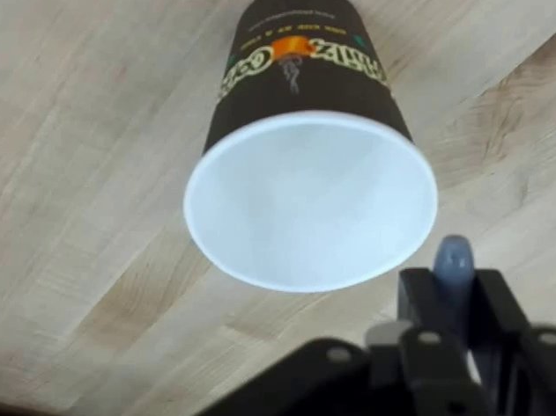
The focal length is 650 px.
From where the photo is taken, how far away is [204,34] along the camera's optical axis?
0.297 metres

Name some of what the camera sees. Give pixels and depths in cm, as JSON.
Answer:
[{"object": "marker", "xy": [453, 263], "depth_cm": 15.7}]

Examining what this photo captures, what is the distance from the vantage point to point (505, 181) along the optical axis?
0.363 meters

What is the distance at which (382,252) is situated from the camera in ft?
0.814

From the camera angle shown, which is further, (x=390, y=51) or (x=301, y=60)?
(x=390, y=51)

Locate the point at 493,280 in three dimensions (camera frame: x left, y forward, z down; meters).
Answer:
(-0.053, 0.154, 0.018)

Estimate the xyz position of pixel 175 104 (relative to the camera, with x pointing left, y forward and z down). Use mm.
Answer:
(49, 324, -50)

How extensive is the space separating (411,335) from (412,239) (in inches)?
4.51

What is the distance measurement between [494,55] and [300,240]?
0.134 meters

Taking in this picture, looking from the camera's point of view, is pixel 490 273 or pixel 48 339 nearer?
pixel 490 273

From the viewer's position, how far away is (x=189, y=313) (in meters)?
0.455

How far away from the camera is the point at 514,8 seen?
0.285m

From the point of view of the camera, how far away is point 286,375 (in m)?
0.112

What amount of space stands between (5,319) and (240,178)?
28.6 centimetres

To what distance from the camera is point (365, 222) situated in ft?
0.852

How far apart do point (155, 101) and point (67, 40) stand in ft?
0.152

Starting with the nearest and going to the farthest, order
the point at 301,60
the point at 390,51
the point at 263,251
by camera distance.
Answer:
the point at 301,60 → the point at 263,251 → the point at 390,51

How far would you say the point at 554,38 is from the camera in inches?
11.65
